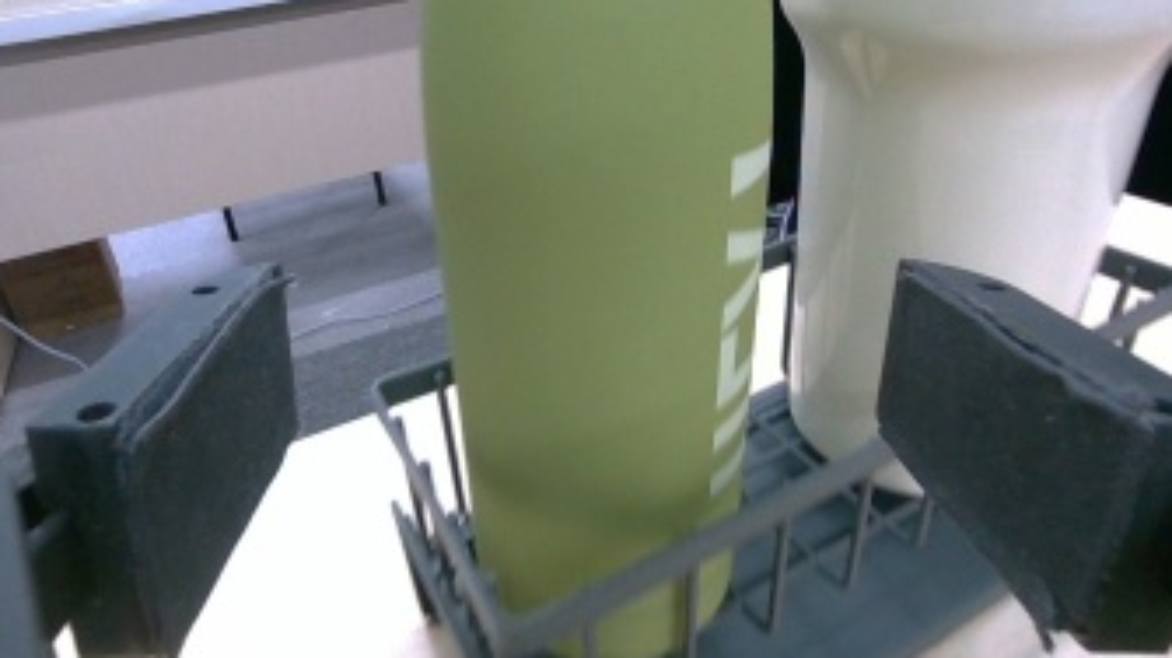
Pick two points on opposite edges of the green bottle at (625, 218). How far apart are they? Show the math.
Actual span ≈ 6.3 cm
Opposite edges: (439, 218), (760, 218)
Apparent span = 760 − 439 = 321 px
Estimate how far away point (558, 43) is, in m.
0.120
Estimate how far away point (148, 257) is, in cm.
197.7
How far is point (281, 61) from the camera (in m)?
1.351
